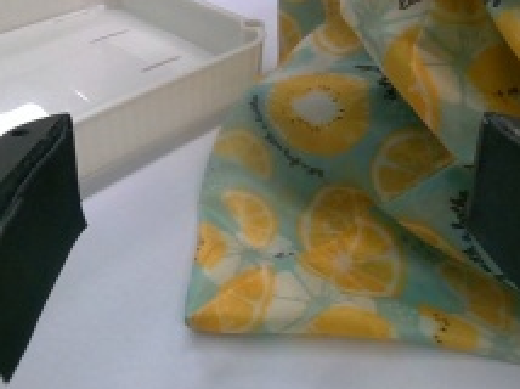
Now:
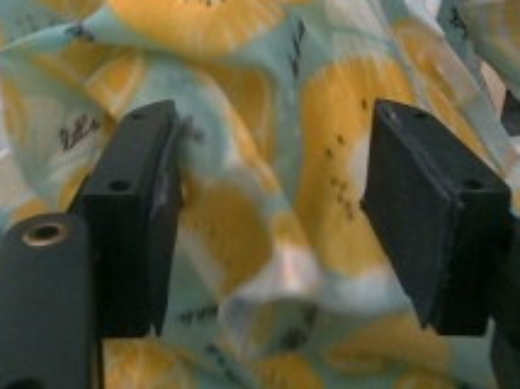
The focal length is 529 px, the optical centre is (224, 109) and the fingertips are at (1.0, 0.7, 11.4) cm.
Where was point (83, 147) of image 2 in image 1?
[417, 9]
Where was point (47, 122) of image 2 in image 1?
out of view
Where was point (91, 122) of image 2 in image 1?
out of view
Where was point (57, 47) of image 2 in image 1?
out of view
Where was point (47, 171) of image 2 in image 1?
[382, 23]
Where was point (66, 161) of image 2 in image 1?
[400, 18]
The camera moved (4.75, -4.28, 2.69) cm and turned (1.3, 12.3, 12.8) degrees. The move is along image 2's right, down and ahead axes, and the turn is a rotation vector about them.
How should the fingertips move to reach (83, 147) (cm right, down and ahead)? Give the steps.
In image 1: (417, 9)
Lens distortion: small
With the camera's turn undone = (417, 9) rotated by (-1.3, -12.3, -12.8) degrees = (273, 0)
Parallax in x = 273 − 83 = 190 px
Pixels from centre = 273 − 224 = 49 px
Depth = (focal length × move right − pixels from centre × move ahead) / parallax = (529 × 4.75 − 49 × 2.69) / 190 = (2512.75 − 131.81) / 190 = 2380.94 / 190 = 12.5 cm
Right of the camera = (x − centre x) × depth / focal length = (83 − 224) × 12.5 / 529 = -3.3 cm
Down from the camera = (y − centre y) × depth / focal length = (147 − 109) × 12.5 / 529 = 0.9 cm
Offset = (right, down, depth) − fingertips = (-3.3, 0.9, 12.5) − (1.0, 0.7, 11.4) = (-4.3, 0.2, 1.1) cm
Between the fingers? maybe
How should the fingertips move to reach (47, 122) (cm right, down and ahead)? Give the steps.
In image 1: out of view, so can't triangulate
Estimated depth ≈ 12.4 cm
Right of the camera = (x − centre x) × depth / focal length = (47 − 224) × 12.4 / 529 = -4.1 cm
Down from the camera = (y − centre y) × depth / focal length = (122 − 109) × 12.4 / 529 = 0.3 cm
Offset = (right, down, depth) − fingertips = (-4.1, 0.3, 12.4) − (1.0, 0.7, 11.4) = (-5.1, -0.4, 1.0) cm
Between the fingers? no
